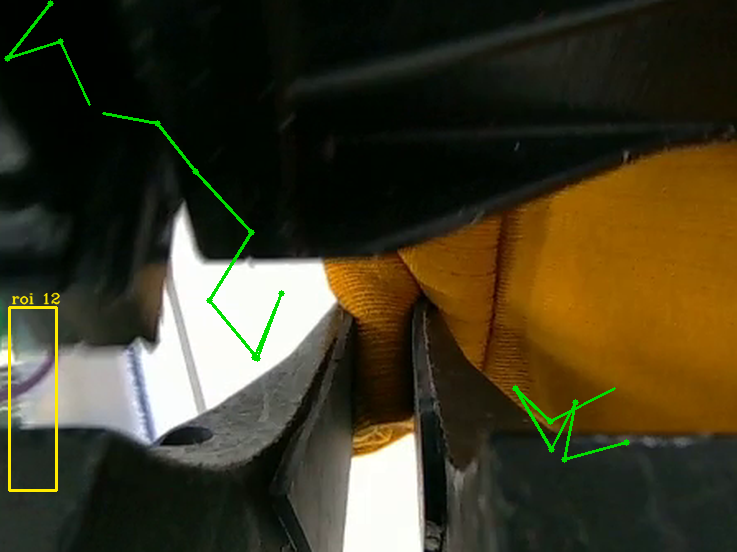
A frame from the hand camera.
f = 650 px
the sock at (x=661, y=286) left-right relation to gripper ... right
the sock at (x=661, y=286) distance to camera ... 11 centimeters
